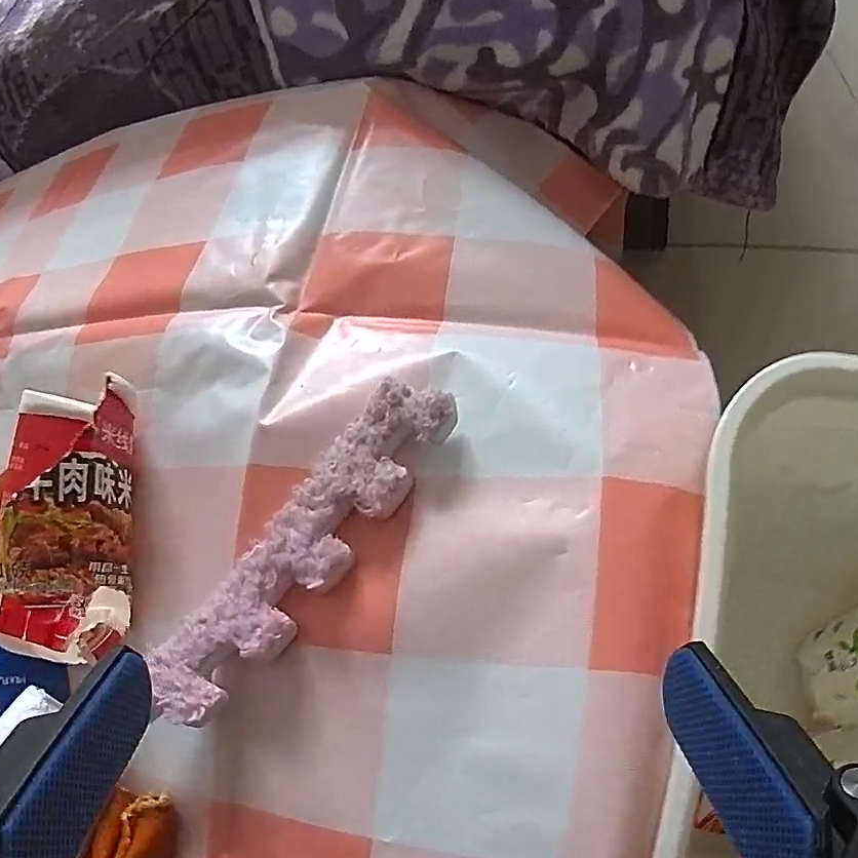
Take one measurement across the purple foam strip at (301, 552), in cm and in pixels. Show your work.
Actual size ~ 2.9 cm
Opposite edges: (267, 523), (337, 583)
Apparent size = sqrt((337 - 267)**2 + (583 - 523)**2) = 92 px
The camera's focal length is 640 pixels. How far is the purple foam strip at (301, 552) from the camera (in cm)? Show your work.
Depth = focal length * actual size / apparent size = 640 * 2.9 / 92 = 20.2 cm
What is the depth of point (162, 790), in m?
0.185
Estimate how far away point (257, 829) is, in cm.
17.3
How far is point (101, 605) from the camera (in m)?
0.191
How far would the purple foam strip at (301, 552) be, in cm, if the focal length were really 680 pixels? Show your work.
Depth = focal length * actual size / apparent size = 680 * 2.9 / 92 = 21.4 cm
